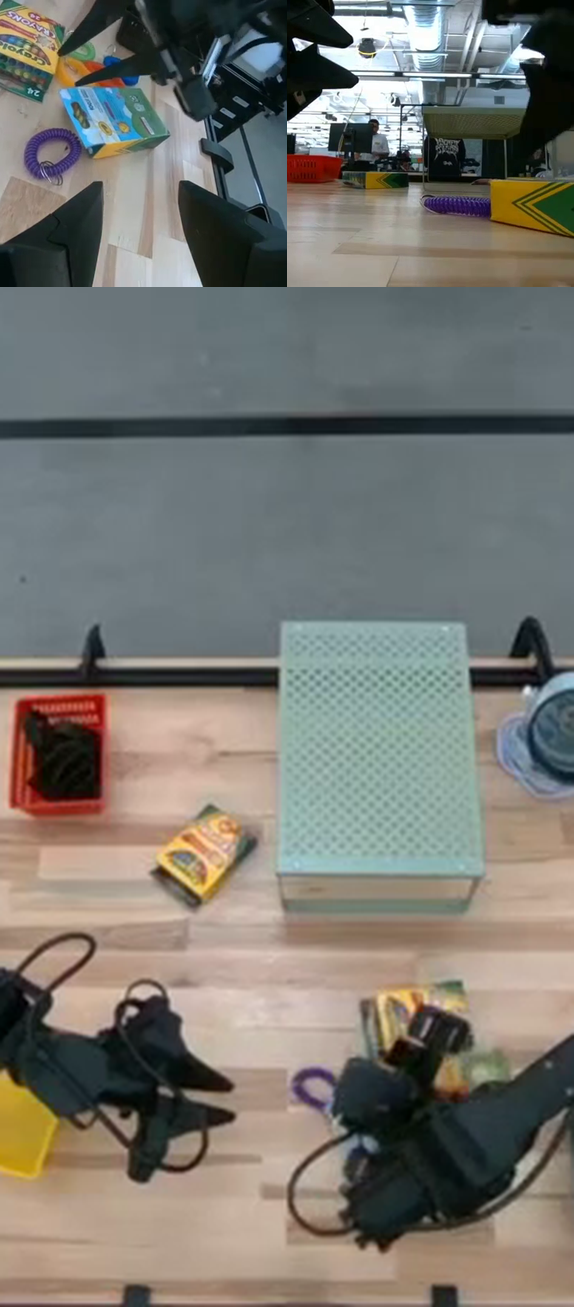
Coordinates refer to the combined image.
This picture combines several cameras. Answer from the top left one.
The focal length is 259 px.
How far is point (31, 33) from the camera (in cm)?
26.9
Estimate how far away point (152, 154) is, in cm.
30.5
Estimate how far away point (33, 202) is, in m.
0.197
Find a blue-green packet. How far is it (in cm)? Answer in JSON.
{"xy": [115, 120], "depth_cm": 26.1}
